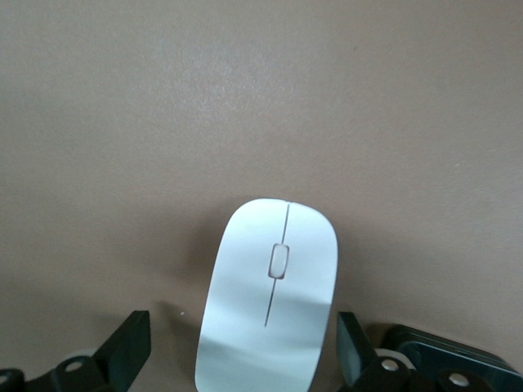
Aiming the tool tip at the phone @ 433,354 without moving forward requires 9.5 centimeters right and 1.5 centimeters down.
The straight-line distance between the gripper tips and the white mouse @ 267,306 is 2.5 centimeters.
